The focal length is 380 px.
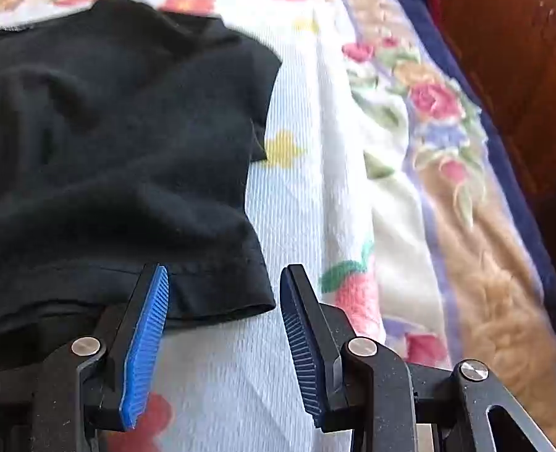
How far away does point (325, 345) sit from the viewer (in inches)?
3.22

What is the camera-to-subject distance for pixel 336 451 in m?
0.11

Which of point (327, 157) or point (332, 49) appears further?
point (332, 49)

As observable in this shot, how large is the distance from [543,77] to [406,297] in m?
1.01

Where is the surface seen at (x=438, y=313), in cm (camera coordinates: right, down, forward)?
(19.2, 10.7, 41.8)

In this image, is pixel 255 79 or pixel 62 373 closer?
pixel 62 373

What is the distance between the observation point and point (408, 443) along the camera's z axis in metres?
0.06

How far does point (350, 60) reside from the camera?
70.0 cm

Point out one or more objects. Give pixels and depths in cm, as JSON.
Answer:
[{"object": "floral-quilted bed", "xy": [350, 143], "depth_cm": 19.1}]

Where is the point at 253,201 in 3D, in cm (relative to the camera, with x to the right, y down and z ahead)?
(-1.1, -1.0, 16.6)

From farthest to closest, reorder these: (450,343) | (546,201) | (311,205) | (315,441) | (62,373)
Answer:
1. (546,201)
2. (450,343)
3. (311,205)
4. (315,441)
5. (62,373)

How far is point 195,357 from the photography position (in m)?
0.13

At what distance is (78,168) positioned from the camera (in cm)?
15.2

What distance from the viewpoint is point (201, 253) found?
0.14 meters

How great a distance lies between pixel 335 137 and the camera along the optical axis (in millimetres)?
192

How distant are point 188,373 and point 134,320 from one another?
4.9cm

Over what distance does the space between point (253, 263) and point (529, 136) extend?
1279mm

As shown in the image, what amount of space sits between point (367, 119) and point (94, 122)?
51.3 cm
